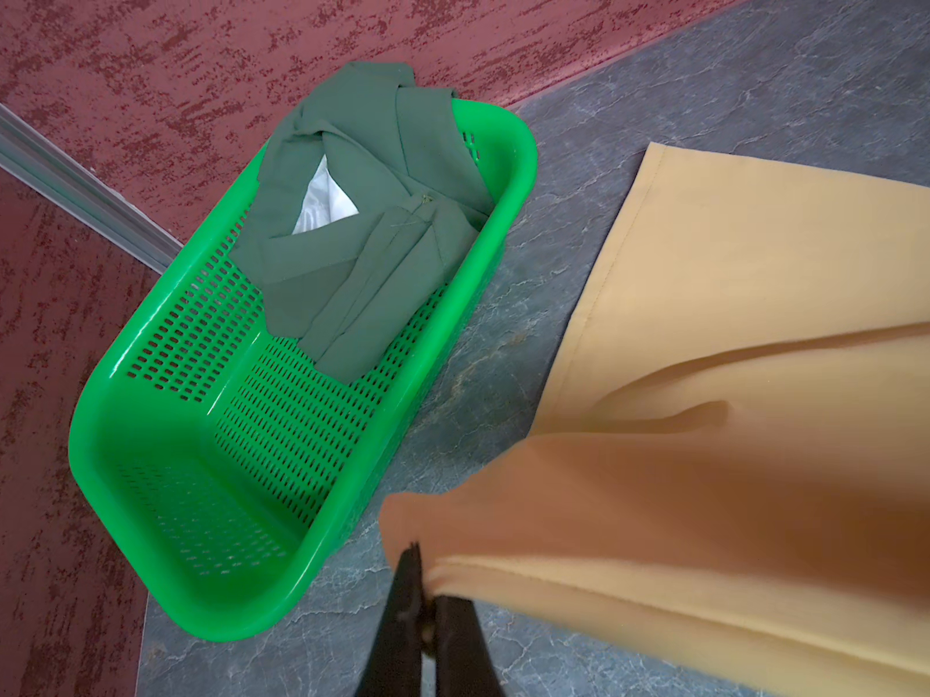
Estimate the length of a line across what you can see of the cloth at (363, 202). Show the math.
Physical size: about 22.0 cm
Edges: (265, 315), (451, 102)
Size in the image = sqrt((451 - 265)^2 + (315 - 102)^2) = 283 px
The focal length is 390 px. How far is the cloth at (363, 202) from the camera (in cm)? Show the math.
Distance = focal length * physical size / size in the image = 390 * 22.0 / 283 = 30.3 cm
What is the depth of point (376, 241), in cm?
29.9
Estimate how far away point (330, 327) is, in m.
0.309
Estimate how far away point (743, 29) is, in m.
0.369
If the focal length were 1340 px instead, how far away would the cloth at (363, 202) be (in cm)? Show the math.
Distance = focal length * physical size / size in the image = 1340 * 22.0 / 283 = 104.2 cm
